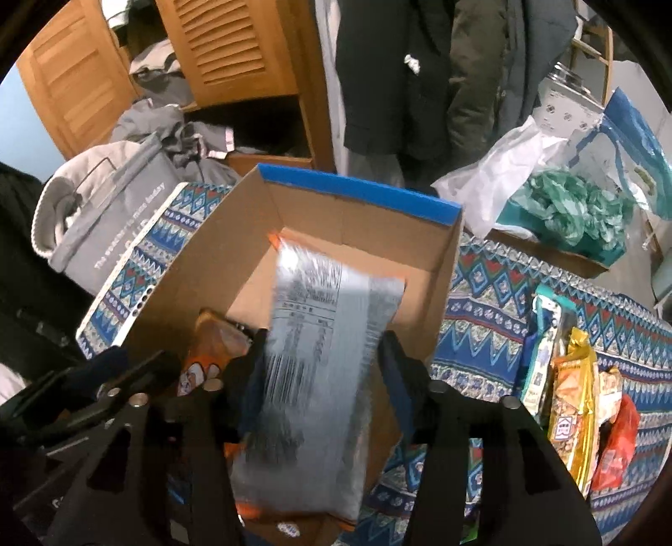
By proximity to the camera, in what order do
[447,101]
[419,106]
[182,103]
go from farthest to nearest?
[182,103] → [419,106] → [447,101]

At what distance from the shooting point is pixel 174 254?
0.385 metres

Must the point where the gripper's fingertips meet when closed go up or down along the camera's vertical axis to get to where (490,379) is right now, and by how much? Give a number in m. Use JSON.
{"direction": "down", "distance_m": 0.070}

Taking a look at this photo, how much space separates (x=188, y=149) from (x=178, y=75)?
304 millimetres

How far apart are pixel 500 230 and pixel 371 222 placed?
26.7cm

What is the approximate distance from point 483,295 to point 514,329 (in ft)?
0.186

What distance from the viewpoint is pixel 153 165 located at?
0.419m

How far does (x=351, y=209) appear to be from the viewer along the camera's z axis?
26.1 centimetres

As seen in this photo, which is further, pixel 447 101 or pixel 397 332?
pixel 447 101

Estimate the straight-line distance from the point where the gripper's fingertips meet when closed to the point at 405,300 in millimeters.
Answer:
169

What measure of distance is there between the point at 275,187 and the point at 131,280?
1.028 feet

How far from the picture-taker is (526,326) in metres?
0.226

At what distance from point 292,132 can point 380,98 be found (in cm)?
57.0

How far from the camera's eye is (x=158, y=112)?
556 millimetres

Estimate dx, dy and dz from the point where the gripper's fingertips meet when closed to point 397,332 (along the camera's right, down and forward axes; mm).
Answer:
(73, 26, 129)

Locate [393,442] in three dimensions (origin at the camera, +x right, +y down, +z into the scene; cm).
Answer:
(3.8, 9.4, 11.7)

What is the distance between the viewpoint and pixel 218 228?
254 mm

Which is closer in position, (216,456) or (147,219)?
(216,456)

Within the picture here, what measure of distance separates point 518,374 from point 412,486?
0.509 ft

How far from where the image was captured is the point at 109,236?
0.371 metres

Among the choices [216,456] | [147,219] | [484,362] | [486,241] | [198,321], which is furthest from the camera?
[147,219]

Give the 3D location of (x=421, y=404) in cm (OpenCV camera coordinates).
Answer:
(3.1, 4.3, 7.1)

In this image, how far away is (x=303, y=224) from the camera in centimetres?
33.0

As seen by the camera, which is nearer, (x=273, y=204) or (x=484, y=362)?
(x=484, y=362)

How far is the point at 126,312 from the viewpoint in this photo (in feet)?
1.097

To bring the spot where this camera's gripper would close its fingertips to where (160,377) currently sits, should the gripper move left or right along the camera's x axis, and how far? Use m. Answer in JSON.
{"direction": "left", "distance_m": 0.085}

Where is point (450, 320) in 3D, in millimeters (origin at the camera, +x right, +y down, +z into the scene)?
(130, 51, 246)
